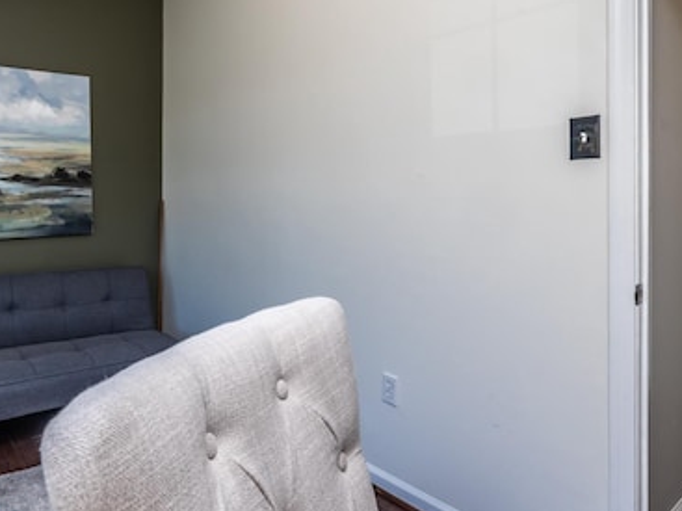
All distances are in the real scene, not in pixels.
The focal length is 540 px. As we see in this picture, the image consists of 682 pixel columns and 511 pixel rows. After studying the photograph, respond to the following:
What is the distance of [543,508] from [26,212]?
2.82m

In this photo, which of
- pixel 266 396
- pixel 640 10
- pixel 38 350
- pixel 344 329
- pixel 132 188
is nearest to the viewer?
pixel 266 396

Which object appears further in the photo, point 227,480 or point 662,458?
point 662,458

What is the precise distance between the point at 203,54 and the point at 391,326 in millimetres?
1986

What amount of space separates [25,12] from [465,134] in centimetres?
257

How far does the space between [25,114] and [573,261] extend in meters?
2.82

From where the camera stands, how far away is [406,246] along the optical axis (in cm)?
214

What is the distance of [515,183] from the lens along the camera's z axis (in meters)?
1.84

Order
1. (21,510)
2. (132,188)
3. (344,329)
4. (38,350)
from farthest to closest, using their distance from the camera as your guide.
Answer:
(132,188), (38,350), (21,510), (344,329)

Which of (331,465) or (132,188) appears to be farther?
(132,188)

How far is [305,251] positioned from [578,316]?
3.85 feet

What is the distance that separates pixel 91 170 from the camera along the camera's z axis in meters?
3.16

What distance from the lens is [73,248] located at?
3.14m

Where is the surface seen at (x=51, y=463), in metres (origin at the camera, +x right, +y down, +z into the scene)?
(-0.26, 0.19, 0.46)

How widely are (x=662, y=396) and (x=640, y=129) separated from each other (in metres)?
0.95

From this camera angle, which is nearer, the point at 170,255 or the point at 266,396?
the point at 266,396

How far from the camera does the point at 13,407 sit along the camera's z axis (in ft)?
7.44

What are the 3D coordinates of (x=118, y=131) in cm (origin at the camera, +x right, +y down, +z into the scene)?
(-144, -80, 326)

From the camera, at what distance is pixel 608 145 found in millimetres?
1632

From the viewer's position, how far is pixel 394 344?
2.22 m

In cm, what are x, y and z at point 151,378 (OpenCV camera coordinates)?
(-21, 13, 58)

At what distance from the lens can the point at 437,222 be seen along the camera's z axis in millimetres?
2037

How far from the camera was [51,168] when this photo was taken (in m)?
2.97
